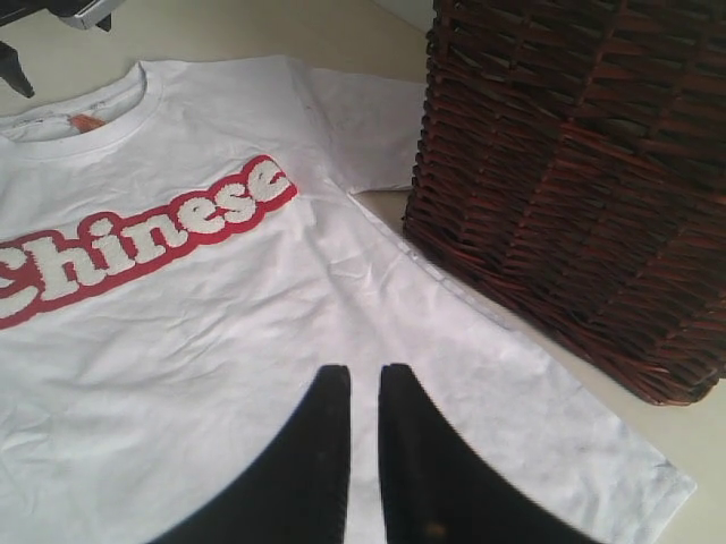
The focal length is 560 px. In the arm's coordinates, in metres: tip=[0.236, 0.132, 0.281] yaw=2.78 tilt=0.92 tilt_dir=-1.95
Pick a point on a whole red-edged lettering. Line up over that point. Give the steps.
Whole red-edged lettering: pixel (137, 232)
Where the gripper would land: (340, 543)
Gap right in the image ~ -0.190 m
Gap up in the image ~ 0.246 m
Image right, in the arm's axes = (cos(yaw), sin(yaw)) = (cos(2.78), sin(2.78)) = (-0.935, 0.354)
Image up, in the arm's axes = (-sin(yaw), cos(yaw)) = (-0.354, -0.935)
Move = gap right * image right + gap up * image up = -0.190 * (-0.935, 0.354) + 0.246 * (-0.354, -0.935) = (0.091, -0.297) m
New position = tip + move = (0.236, 0.132) + (0.091, -0.297) = (0.327, -0.165) m
Length of the move = sqrt(0.091**2 + (-0.297)**2) = 0.311 m
Lined up before moving (within 0.02 m)? 0.311 >= 0.02, so no
